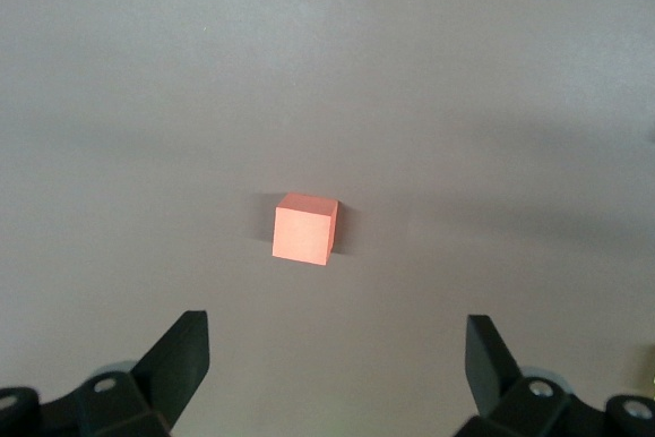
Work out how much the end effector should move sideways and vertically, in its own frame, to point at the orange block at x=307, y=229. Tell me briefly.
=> Move the gripper 5.5 cm left and 3.0 cm down.
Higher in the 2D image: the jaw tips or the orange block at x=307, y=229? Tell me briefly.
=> The orange block at x=307, y=229 is higher in the 2D image.
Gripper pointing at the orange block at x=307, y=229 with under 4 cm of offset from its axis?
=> no
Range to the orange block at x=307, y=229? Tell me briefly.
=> The orange block at x=307, y=229 sits about 48.7 cm away.
